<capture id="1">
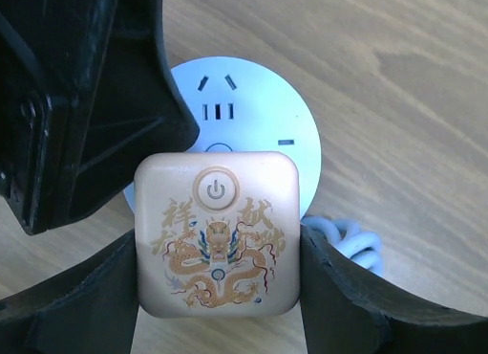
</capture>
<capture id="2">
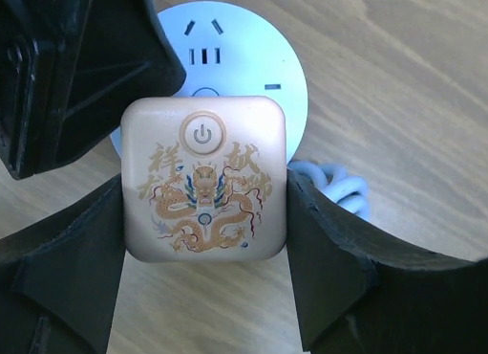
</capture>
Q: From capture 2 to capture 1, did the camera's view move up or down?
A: up
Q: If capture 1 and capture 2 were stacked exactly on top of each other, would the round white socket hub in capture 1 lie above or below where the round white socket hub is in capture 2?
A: below
